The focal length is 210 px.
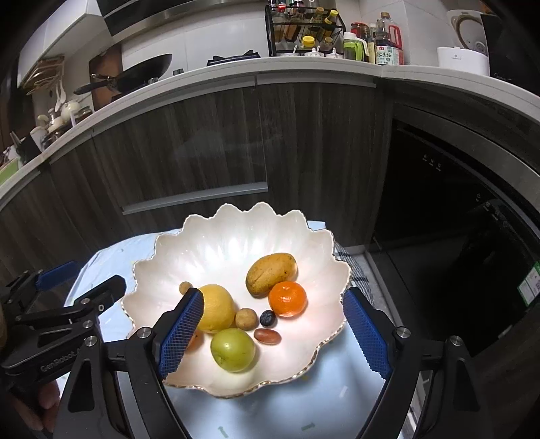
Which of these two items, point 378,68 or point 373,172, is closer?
point 378,68

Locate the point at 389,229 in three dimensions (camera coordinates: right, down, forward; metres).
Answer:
(0.406, -0.014, 0.648)

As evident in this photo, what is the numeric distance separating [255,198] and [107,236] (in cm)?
72.3

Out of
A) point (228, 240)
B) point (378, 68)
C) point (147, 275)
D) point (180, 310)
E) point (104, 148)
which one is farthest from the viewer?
point (104, 148)

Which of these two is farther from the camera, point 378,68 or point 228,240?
point 378,68

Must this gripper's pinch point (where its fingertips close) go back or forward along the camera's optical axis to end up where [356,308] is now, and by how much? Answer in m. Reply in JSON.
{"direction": "back", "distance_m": 0.033}

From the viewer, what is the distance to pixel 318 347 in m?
0.17

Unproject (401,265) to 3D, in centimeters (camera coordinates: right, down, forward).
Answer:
(42.5, 10.6, 59.2)

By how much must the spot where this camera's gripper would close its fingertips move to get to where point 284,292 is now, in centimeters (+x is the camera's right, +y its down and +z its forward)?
(1.1, 3.2, 10.8)

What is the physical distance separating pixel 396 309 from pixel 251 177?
2.262 ft

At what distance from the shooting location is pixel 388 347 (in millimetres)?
64

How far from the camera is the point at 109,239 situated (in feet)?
2.45

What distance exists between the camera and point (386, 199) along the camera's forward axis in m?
0.64

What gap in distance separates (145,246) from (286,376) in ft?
1.25

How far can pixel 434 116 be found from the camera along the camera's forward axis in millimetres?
311

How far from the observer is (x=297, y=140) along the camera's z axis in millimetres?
575

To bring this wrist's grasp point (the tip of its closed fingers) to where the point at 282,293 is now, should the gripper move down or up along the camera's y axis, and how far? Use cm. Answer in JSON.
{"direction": "down", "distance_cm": 3.4}

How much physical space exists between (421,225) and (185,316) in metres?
0.59

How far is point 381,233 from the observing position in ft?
2.34

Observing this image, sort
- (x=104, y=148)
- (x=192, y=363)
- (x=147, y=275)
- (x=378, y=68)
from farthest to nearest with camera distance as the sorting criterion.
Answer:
(x=104, y=148)
(x=378, y=68)
(x=147, y=275)
(x=192, y=363)

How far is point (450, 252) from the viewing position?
356mm

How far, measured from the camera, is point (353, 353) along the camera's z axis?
0.20m

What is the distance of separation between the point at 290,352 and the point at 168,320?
0.17 meters

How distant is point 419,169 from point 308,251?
0.41m

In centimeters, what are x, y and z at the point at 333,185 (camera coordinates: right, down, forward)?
(20.8, -16.4, 68.1)

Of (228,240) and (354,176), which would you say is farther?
(354,176)

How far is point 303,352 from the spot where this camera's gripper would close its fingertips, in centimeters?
10.4
